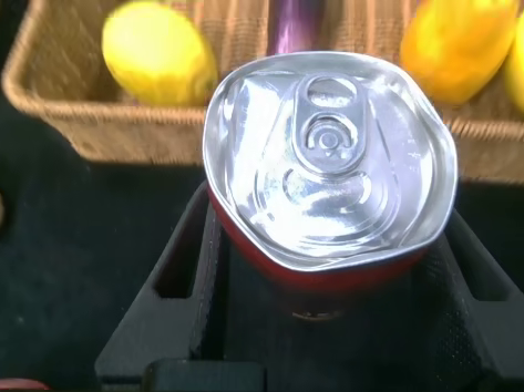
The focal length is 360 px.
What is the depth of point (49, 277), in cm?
24.6
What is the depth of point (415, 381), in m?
0.214
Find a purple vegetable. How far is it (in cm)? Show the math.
Position in the image: (288, 34)
Edges: (269, 27), (320, 27)
Size in the image = 320 - 269 = 51 px
Actual size ≈ 3.8 cm
Distance from the camera = focal length * actual size / size in the image = 360 * 3.8 / 51 = 26.8 cm
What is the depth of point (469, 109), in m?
0.262
